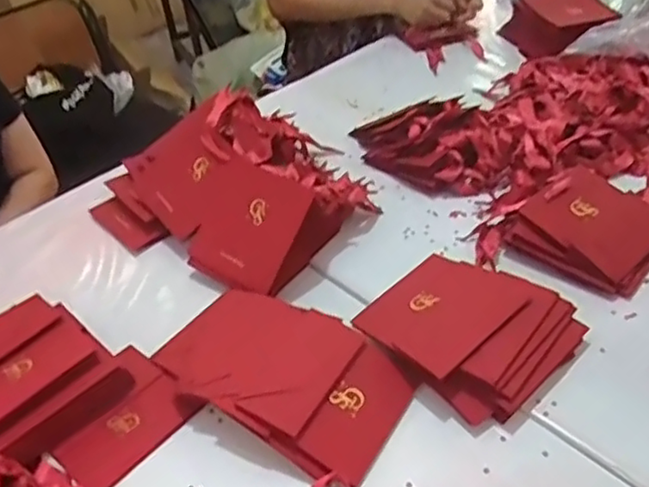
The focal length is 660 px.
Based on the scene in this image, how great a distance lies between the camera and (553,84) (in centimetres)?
105.7

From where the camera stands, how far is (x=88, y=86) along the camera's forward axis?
196.2 centimetres

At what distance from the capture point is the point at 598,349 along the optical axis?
69.6 cm

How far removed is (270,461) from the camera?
2.106ft

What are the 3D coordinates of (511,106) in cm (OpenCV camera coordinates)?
(30.3, -22.2, 106.9)

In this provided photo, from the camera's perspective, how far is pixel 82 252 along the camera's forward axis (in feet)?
3.10

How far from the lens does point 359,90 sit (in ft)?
3.90

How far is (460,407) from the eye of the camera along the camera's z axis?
2.145 ft

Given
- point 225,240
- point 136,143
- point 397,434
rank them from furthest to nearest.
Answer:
point 136,143
point 225,240
point 397,434

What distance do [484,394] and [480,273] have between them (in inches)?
6.50

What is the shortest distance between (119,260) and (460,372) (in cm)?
51.1

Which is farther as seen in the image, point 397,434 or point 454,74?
point 454,74

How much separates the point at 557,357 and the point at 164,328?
18.33 inches

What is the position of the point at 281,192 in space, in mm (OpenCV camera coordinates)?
(-53, -63, 808)

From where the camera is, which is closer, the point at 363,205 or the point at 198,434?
the point at 198,434

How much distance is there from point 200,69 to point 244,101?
892 mm

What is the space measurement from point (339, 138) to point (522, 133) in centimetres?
29.7

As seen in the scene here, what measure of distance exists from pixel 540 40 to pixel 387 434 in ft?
3.02

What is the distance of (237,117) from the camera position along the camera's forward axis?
955mm

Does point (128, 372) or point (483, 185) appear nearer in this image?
point (128, 372)

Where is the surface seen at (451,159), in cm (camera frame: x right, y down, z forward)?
(17.9, -11.8, 93.0)

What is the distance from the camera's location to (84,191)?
39.21 inches

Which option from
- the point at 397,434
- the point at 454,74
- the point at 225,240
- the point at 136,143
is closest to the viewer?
the point at 397,434
